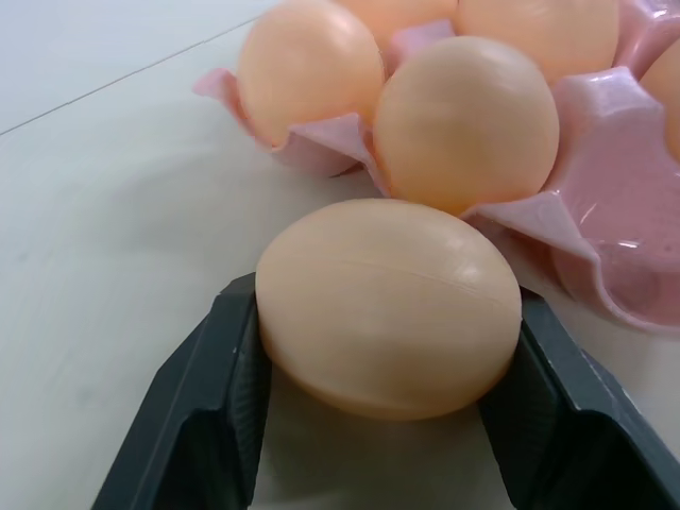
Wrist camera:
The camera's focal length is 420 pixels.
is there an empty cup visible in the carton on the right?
Yes, there is
Where along the depth axis is the spot at pixel (x=592, y=84), counting from the camera, in cm?
9.3
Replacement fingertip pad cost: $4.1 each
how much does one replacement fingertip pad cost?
A replacement fingertip pad costs $4.1.
I want to know how far the neighbour egg at (x=464, y=122) is from the spot at pixel (x=164, y=301). [cm]
8.2
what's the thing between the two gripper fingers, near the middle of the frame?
It's an egg.
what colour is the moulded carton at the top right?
Pink
For this image, determine the depth of the neighbour egg at (x=464, y=122). [cm]
8.1
